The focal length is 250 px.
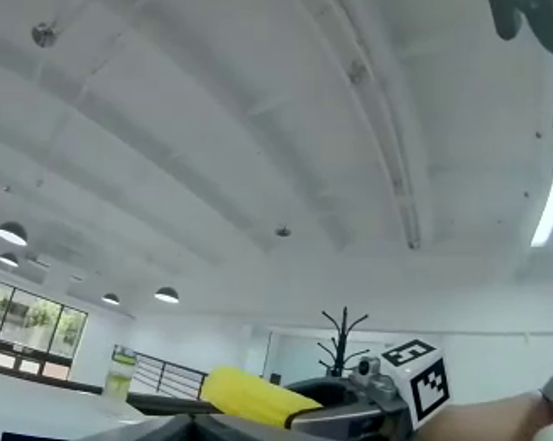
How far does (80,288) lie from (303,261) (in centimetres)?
530.9

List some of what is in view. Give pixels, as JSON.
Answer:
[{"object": "corn cob", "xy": [257, 396]}]

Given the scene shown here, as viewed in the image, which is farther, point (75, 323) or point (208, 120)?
point (75, 323)

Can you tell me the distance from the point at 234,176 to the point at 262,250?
1.96 meters

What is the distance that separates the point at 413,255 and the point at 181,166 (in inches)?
150.39

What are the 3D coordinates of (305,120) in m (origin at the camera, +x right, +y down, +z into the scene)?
(0.312, -0.999, 2.709)

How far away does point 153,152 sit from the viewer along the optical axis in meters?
3.14

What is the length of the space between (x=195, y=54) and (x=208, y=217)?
103.47 inches

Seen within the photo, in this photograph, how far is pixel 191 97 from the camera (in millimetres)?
2506

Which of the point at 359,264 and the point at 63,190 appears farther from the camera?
the point at 359,264

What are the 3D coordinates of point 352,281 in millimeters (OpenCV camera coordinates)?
(1388, 1031, 4659)

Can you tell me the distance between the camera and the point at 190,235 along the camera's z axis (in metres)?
4.76

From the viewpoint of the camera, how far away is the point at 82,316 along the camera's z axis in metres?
4.62

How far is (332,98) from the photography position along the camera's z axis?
2.47 m

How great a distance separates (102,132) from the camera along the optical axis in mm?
2781

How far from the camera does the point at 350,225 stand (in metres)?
4.13

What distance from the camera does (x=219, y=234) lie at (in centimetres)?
466.0

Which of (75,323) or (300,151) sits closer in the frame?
(300,151)
